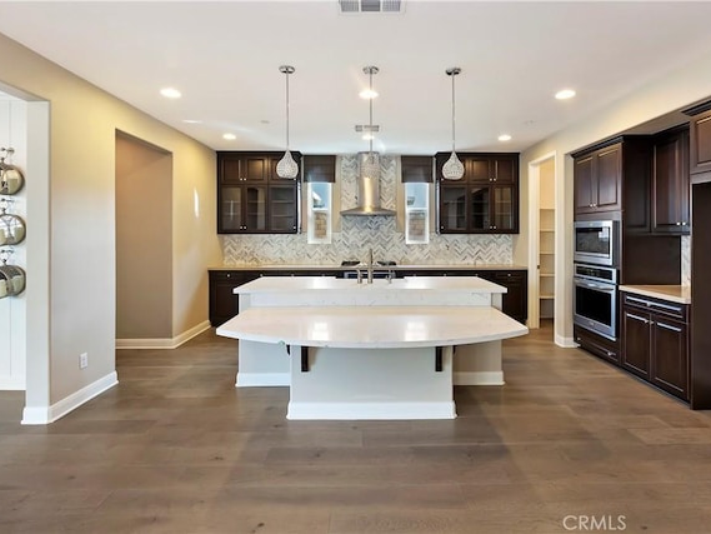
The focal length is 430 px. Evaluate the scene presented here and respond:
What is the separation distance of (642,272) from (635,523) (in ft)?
9.54

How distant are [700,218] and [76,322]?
4885 mm

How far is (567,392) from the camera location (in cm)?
365

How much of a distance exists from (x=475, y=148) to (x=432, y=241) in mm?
1590

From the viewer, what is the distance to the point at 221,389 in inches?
150

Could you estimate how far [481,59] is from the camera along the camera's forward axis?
122 inches

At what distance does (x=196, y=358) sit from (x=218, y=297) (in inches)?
64.9

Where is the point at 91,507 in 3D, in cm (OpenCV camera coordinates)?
(-130, 118, 217)

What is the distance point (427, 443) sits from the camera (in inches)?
109

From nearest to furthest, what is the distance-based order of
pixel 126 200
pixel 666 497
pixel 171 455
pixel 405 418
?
pixel 666 497
pixel 171 455
pixel 405 418
pixel 126 200

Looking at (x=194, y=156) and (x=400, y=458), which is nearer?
(x=400, y=458)

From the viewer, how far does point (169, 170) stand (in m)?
5.20

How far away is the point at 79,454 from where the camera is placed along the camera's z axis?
106 inches

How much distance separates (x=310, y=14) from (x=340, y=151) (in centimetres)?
406

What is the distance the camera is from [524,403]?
342 cm

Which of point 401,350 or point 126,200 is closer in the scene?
point 401,350

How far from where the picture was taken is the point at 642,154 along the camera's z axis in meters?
4.13

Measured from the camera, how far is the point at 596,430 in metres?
2.90

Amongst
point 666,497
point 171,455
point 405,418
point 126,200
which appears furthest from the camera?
point 126,200

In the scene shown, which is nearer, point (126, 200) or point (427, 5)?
point (427, 5)

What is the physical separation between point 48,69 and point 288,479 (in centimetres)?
324

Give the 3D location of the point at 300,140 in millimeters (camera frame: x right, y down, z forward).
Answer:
(-728, -1683, 5804)

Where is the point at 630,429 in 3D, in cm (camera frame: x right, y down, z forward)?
(189, 111, 292)
